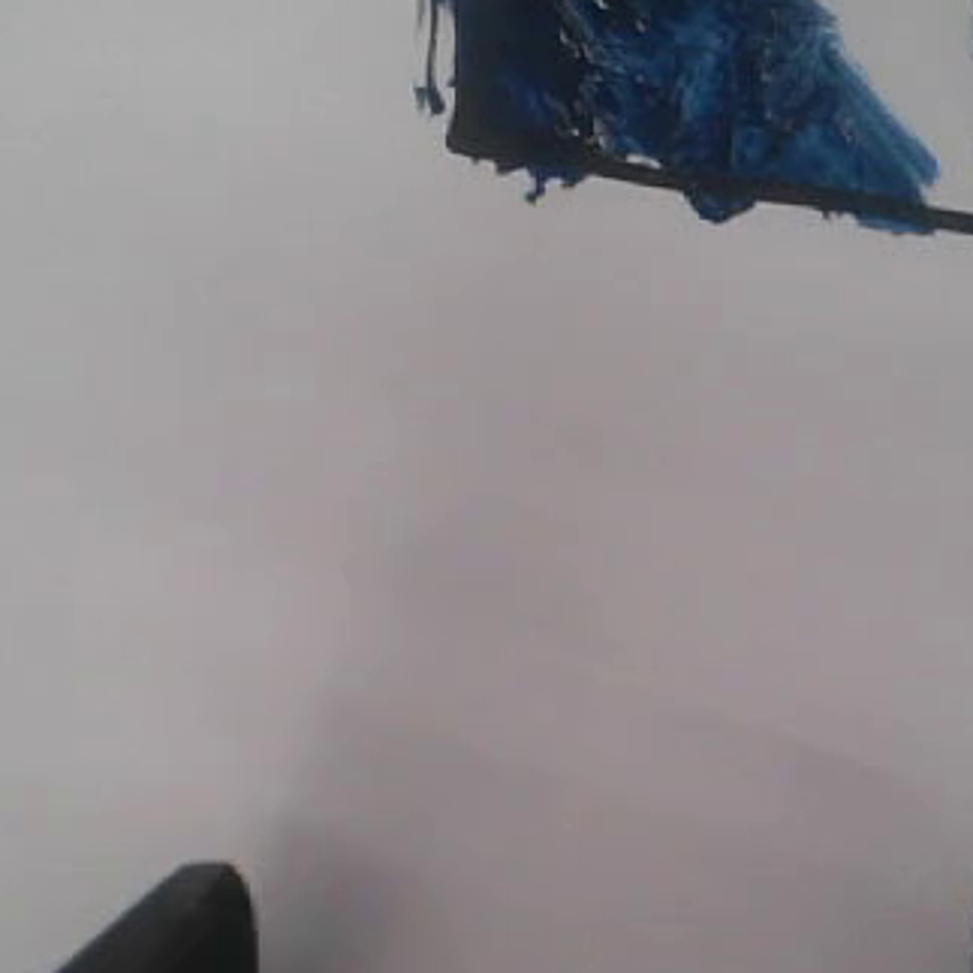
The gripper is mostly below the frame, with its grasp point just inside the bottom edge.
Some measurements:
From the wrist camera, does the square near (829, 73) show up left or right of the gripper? right
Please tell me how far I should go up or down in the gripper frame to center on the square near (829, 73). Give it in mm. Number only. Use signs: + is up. 66
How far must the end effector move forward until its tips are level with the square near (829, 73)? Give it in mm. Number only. 71
